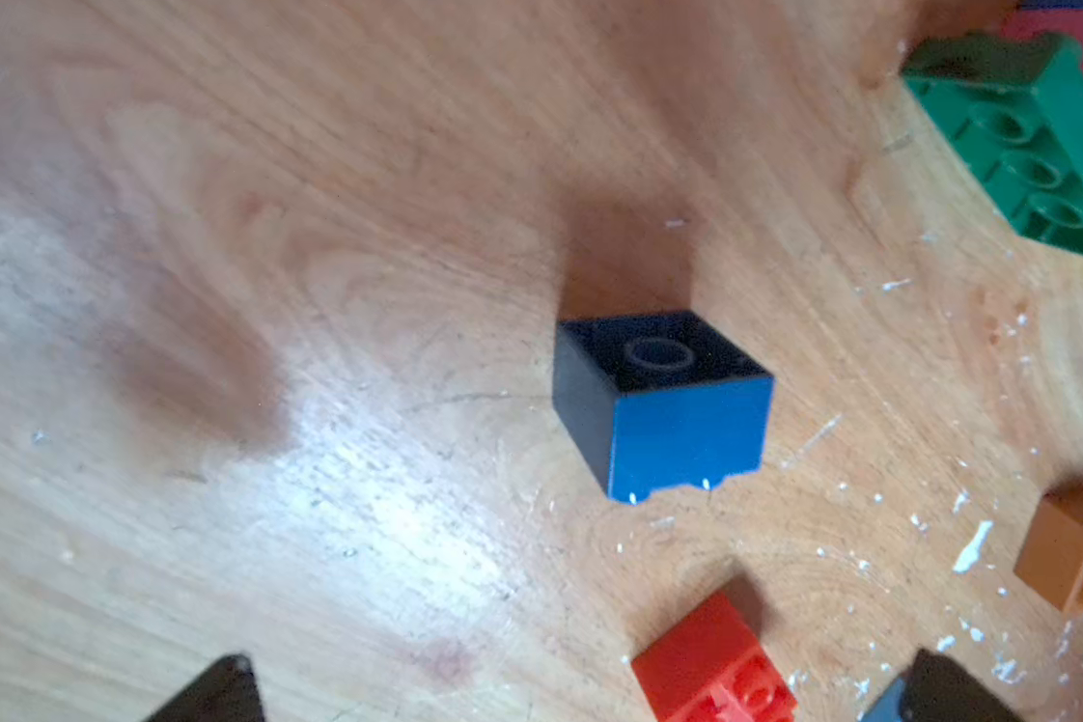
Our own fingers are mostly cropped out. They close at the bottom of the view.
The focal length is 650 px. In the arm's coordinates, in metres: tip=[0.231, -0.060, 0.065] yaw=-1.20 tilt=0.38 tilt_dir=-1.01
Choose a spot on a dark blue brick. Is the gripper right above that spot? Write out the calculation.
Dark blue brick: pixel (659, 391)
Spot straight below the gripper: (487, 477)
Gap right in the image ≈ 0.021 m
Gap up in the image ≈ 0.033 m
Image right, in the arm's axes = (cos(yaw), sin(yaw)) = (cos(-1.20), sin(-1.20)) = (0.362, -0.932)
Image up, in the arm's axes = (-sin(yaw), cos(yaw)) = (0.932, 0.362)
Move = gap right * image right + gap up * image up = 0.021 * (0.362, -0.932) + 0.033 * (0.932, 0.362) = (0.038, -0.008) m
New position = tip + move = (0.231, -0.060) + (0.038, -0.008) = (0.269, -0.068) m
Distance to move = sqrt(0.038^2 + (-0.008)^2) = 0.039 m
Lined up (within 0.02 m)? 0.039 >= 0.02, so no
